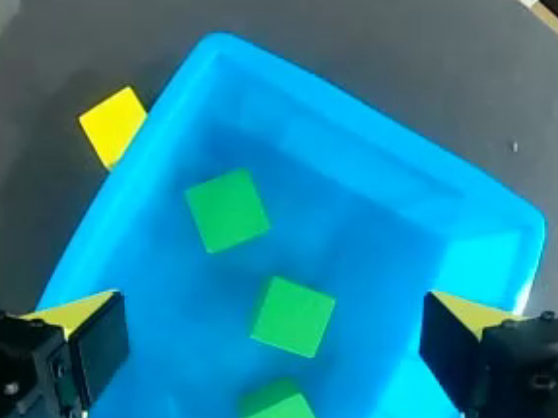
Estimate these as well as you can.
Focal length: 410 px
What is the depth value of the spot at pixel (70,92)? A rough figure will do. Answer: Approximately 206 mm.
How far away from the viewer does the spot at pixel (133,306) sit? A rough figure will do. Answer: Looks like 190 mm.
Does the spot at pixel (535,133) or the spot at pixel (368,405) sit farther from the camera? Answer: The farther one is the spot at pixel (535,133).
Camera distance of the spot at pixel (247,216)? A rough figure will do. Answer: It's 174 mm away.
